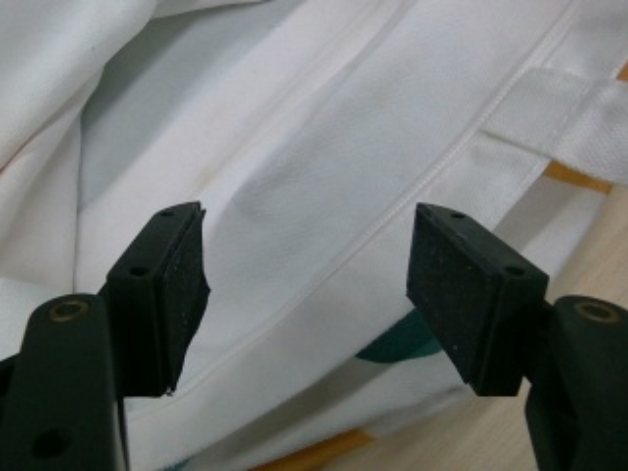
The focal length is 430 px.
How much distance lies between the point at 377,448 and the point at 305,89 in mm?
145

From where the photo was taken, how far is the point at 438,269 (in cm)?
9.3

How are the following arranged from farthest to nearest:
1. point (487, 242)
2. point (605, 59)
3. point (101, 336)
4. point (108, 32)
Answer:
1. point (108, 32)
2. point (605, 59)
3. point (487, 242)
4. point (101, 336)

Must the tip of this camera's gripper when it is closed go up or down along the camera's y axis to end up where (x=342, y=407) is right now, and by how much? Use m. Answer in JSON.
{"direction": "down", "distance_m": 0.048}

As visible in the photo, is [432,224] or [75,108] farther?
[75,108]

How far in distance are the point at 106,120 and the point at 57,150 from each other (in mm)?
31

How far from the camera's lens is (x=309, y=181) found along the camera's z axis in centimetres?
15.0

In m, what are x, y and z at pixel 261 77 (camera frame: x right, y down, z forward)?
(-0.024, -0.072, 0.193)

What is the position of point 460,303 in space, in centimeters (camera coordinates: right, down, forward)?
(2.8, 1.3, 8.5)

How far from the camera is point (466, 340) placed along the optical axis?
0.275ft

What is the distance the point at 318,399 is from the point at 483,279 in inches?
2.72

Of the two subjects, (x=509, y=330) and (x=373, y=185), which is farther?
(x=373, y=185)

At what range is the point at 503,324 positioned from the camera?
0.08m

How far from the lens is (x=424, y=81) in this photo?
0.487ft

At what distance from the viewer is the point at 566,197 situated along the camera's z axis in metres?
0.14

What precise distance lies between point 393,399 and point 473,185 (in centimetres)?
6.6

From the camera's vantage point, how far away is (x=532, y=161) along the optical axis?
12.1 cm

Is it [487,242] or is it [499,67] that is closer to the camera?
[487,242]

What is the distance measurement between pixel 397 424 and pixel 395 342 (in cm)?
2.5

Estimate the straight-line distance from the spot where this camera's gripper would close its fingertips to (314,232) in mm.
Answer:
34

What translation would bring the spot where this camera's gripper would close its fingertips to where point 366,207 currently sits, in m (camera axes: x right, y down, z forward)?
(0.016, -0.011, 0.031)

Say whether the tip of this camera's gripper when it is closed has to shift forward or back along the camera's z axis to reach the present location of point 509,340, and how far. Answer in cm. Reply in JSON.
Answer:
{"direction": "back", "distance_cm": 3.4}

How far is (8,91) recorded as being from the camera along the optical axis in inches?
6.05

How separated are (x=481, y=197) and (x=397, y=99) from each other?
4.8 cm

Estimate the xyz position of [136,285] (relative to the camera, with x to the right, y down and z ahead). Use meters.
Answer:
(-0.030, 0.009, 0.070)

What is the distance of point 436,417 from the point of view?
150 millimetres

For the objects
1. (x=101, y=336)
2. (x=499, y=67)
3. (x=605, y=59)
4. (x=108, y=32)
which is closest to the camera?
(x=101, y=336)
